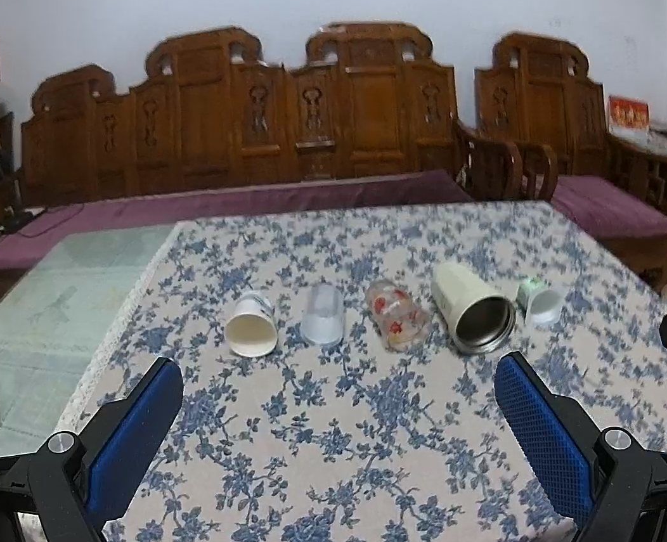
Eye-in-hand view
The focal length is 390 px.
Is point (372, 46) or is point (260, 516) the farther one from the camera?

Point (372, 46).

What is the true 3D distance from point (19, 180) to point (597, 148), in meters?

2.95 meters.

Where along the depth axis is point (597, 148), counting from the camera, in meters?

1.51 meters.

